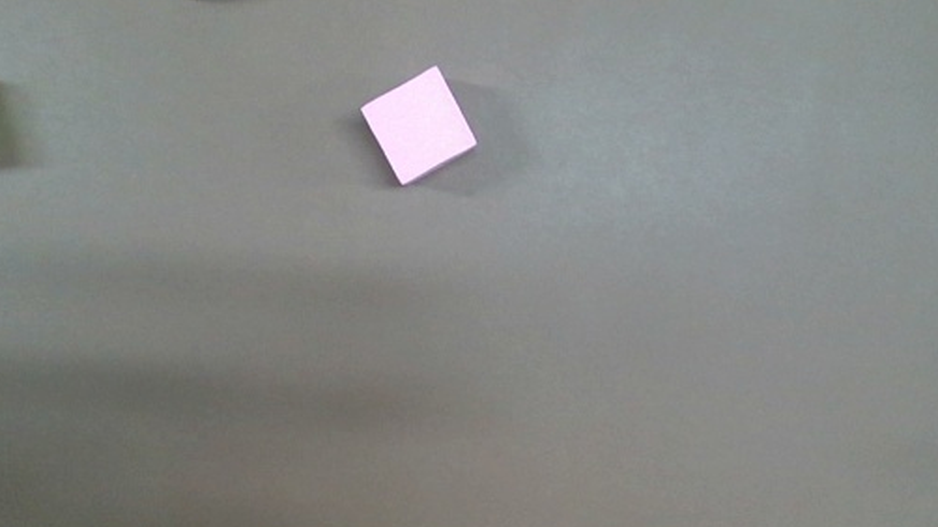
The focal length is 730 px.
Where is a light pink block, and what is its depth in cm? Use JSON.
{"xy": [419, 126], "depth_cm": 49.5}
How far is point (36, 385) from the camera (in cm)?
59.6
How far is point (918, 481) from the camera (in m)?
0.60
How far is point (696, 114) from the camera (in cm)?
54.5
